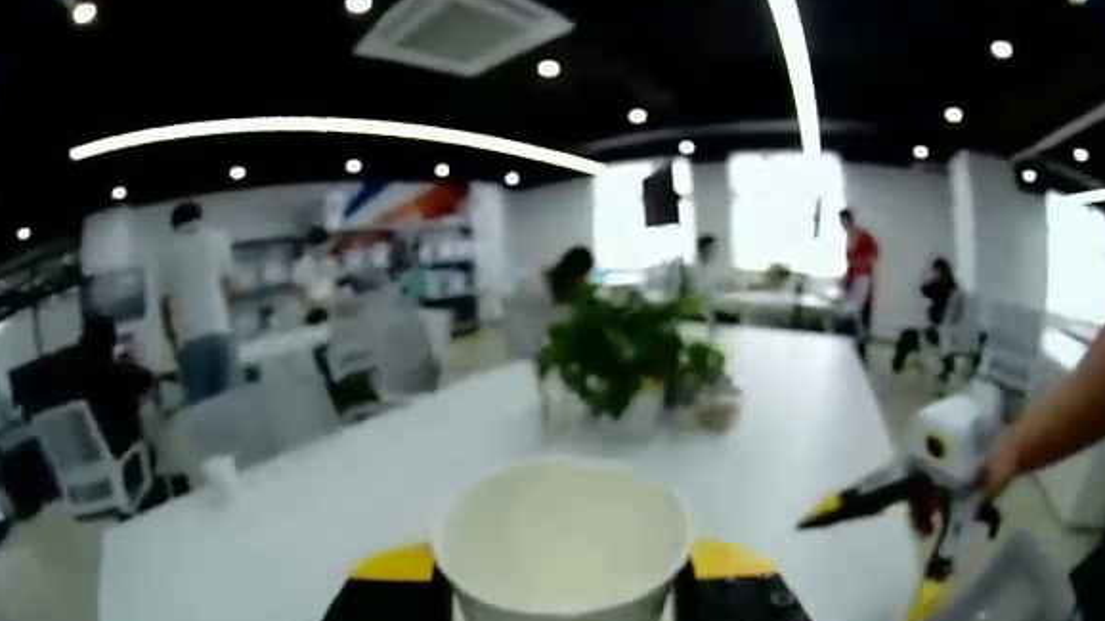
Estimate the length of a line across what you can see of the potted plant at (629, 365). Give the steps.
Physical size ≈ 24.7 cm
Edge pixels: (626, 411), (636, 291)
Apparent size = sqrt((636 - 626)^2 + (411 - 291)^2) = 120 px
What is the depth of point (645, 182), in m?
2.154
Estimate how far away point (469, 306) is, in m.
5.548
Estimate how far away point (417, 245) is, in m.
3.804
